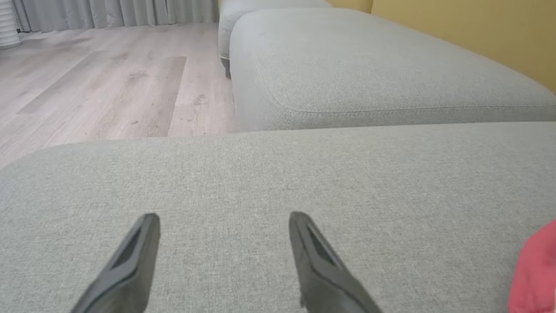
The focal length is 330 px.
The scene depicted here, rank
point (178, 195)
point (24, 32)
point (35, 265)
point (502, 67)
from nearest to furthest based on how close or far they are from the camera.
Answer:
point (35, 265) < point (178, 195) < point (502, 67) < point (24, 32)

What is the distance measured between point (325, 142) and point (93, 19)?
3655 millimetres

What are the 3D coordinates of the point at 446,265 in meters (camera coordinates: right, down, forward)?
(0.106, 0.069, 0.216)

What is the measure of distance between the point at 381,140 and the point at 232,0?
1864mm

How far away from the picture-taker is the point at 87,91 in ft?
5.25

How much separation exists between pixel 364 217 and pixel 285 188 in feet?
0.23

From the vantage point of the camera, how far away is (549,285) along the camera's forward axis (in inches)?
6.62

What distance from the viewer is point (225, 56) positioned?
5.753 feet

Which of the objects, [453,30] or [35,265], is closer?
[35,265]

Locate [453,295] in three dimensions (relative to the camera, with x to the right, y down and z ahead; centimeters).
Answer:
(10.3, 8.1, 19.7)

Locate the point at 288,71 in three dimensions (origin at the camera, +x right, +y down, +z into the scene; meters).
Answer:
(0.019, -0.171, 0.702)

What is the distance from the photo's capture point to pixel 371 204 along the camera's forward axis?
0.879 ft

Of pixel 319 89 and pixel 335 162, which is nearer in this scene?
pixel 335 162

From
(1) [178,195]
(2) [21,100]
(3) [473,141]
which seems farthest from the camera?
(2) [21,100]

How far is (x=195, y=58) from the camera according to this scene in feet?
7.15

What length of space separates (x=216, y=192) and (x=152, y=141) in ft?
0.54

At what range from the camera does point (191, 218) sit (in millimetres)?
245

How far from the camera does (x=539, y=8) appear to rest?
0.79 metres

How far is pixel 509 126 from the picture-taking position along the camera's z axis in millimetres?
442

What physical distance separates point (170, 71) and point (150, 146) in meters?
1.68

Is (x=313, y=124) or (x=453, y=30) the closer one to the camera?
(x=313, y=124)

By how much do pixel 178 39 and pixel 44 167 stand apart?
103.20 inches

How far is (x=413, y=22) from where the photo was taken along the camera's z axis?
1243 mm
